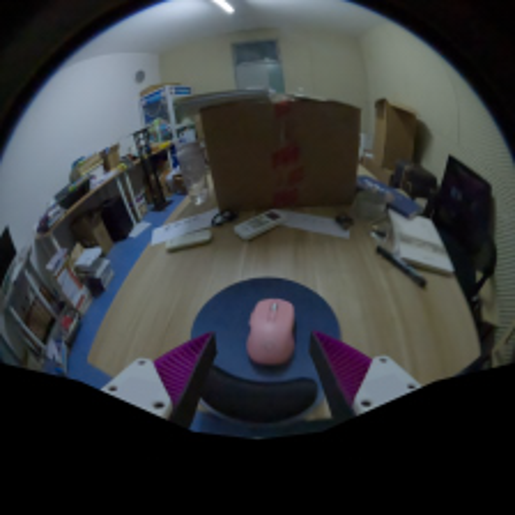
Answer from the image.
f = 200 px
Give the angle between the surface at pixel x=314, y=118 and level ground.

approx. 88 deg

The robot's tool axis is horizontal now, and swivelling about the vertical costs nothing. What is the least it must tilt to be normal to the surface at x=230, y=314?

approx. 89 deg

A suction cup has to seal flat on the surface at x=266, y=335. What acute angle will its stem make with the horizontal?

approx. 86 deg

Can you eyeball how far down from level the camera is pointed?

approx. 41 deg

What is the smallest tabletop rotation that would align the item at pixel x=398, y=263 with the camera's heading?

approx. 27 deg

